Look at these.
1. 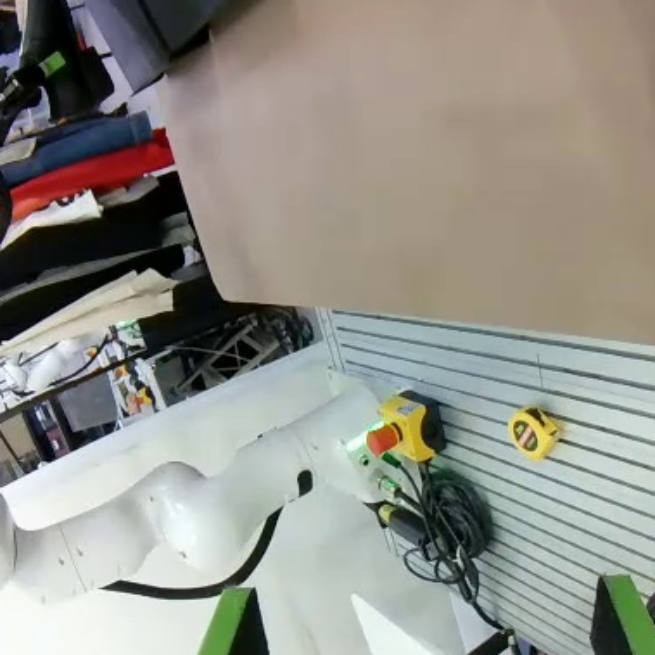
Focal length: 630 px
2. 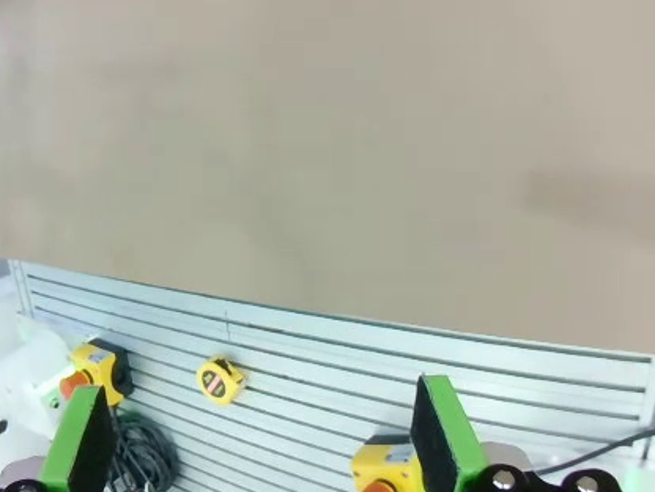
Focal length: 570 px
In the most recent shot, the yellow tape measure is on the left.
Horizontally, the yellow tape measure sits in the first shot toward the right.
